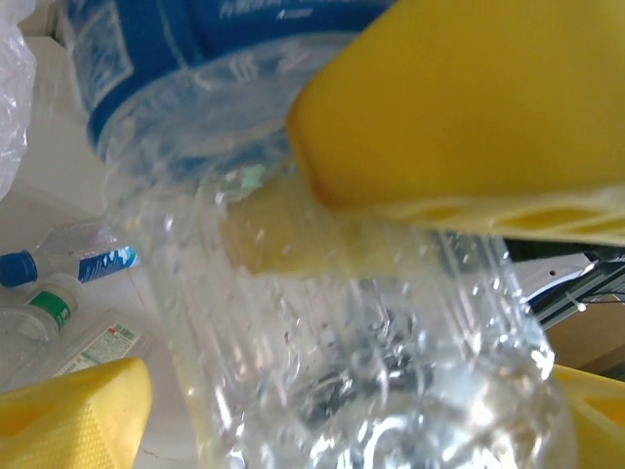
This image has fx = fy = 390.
### How far away from the viewer does point 104,408 sit? Tell me briefly.
0.076 m or so.

### Is point 66,431 nearer the camera than point 113,315, or is it the reverse? Answer in a sentence.
Point 66,431 is nearer the lens.

### What's the depth of point 587,453 in this frame? Tell me briefly.
Roughly 0.062 m.

